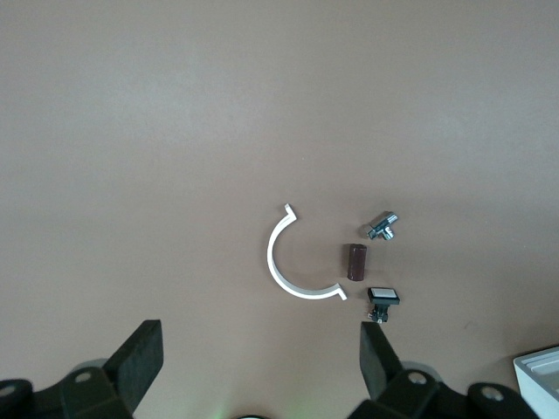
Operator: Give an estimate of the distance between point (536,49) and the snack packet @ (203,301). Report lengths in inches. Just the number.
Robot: No snack packet in view
Operator: Point to a white curved bracket, then give the depth in inches.
Robot: (271,263), 23.5 inches
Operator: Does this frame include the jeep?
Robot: No
Operator: Let me know the depth of point (263,239). Report lengths in inches. Just the number.
Robot: 24.0
